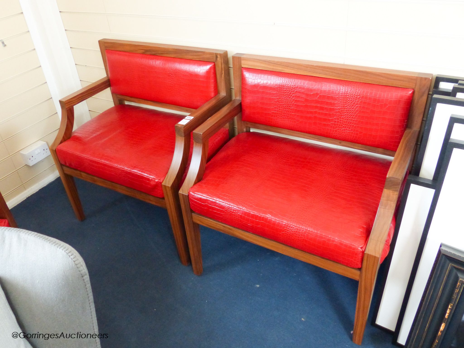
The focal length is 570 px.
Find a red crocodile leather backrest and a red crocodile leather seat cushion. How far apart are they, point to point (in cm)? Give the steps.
Red crocodile leather backrest: at (326, 107), depth ≈ 210.2 cm
Red crocodile leather seat cushion: at (294, 195), depth ≈ 196.2 cm
Gap in the image plane ≈ 34.5 cm
Depth gap = 210.2 − 196.2 = 14.0 cm
Distance = √(gap in the image plane² + depth gap²) = √(34.5² + 14.0²) = 37.2 cm
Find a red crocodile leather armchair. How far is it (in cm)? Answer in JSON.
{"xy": [139, 130], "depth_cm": 242.9}
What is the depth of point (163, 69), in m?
2.42
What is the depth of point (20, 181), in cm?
278.3
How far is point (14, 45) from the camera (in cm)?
261.2
